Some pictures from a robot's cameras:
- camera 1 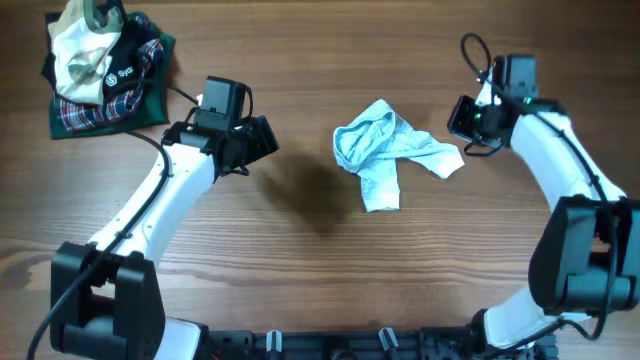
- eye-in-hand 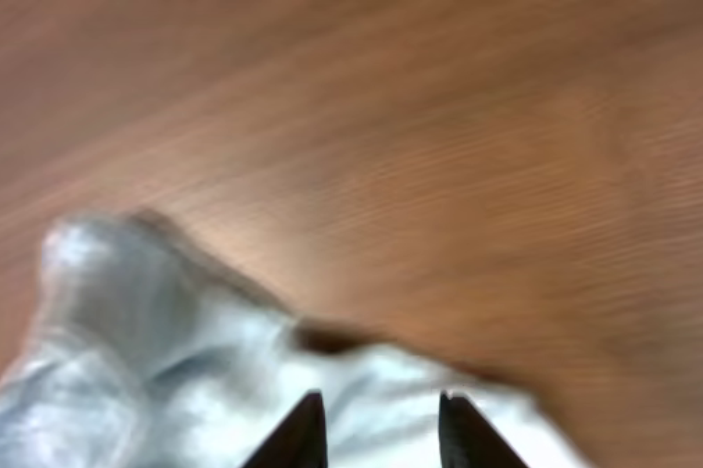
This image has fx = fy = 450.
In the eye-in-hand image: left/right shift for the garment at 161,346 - left 103 mm
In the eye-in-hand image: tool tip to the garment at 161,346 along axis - 90 mm
